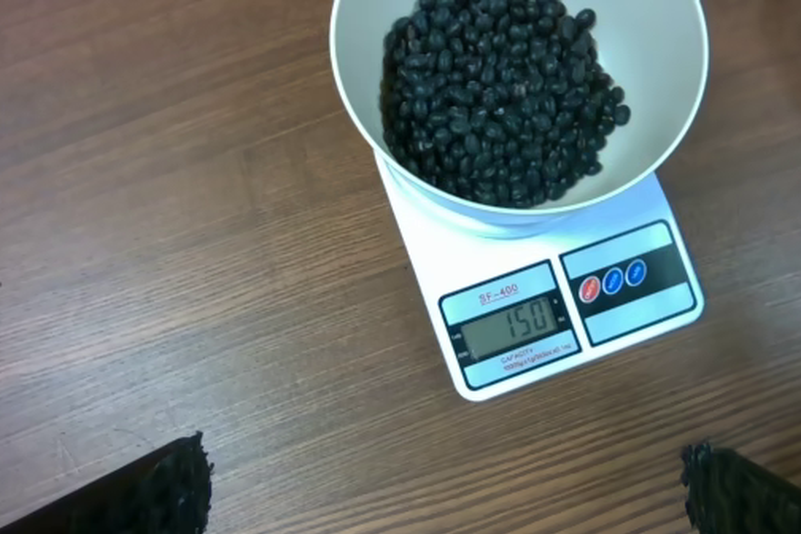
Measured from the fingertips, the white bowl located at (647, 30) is 254 millimeters away.
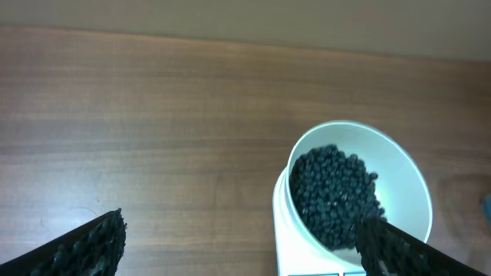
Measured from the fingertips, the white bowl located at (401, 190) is 293 millimeters away.
